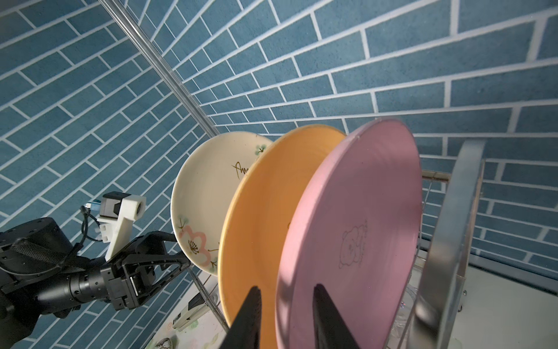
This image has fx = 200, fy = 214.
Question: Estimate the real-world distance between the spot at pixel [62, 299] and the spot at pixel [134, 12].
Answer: 63.7 cm

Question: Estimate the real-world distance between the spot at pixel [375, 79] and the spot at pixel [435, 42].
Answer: 7.5 cm

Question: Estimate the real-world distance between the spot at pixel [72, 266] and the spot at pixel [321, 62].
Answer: 45.2 cm

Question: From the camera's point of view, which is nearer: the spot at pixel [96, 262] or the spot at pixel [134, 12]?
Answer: the spot at pixel [96, 262]

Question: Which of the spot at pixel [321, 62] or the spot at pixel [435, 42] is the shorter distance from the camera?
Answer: the spot at pixel [435, 42]

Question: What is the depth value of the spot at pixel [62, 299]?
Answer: 25.5 cm

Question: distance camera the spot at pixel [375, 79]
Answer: 28.9 cm

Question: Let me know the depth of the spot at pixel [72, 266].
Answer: 26.2 cm

